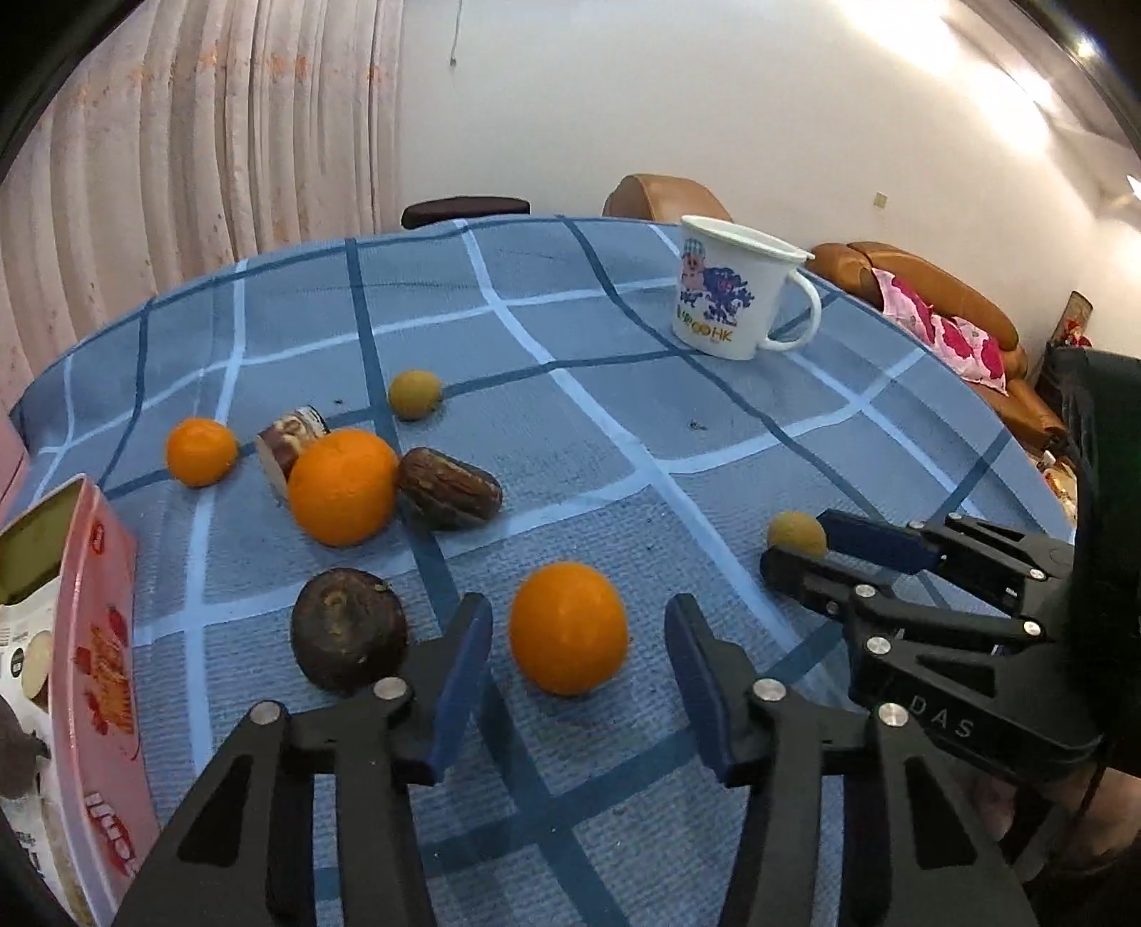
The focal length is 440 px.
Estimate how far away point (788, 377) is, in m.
0.300
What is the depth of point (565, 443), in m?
0.212
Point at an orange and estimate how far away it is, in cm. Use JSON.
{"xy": [568, 635], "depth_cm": 11.1}
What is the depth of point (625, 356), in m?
0.288
